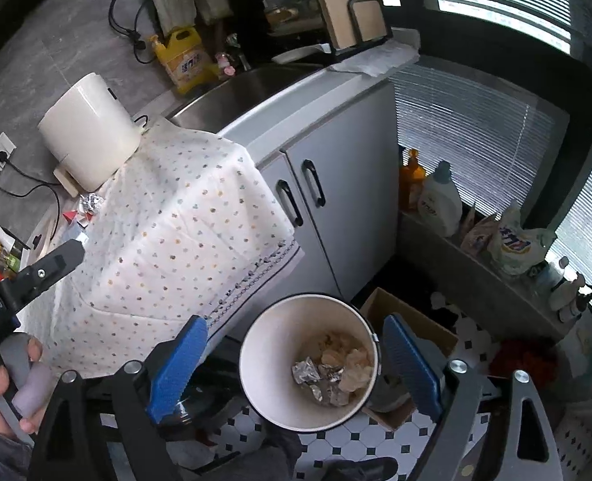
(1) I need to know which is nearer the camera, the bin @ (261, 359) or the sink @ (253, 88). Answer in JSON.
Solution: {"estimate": "bin"}
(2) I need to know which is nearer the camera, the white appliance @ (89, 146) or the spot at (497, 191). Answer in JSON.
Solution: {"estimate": "white appliance @ (89, 146)"}
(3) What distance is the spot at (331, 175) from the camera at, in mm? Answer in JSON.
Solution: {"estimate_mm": 496}
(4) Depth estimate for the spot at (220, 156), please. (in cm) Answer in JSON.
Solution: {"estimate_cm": 32.6}
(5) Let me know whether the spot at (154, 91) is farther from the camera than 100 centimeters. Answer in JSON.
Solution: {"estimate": false}
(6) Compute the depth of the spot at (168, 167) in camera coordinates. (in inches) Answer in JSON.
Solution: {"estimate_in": 14.1}
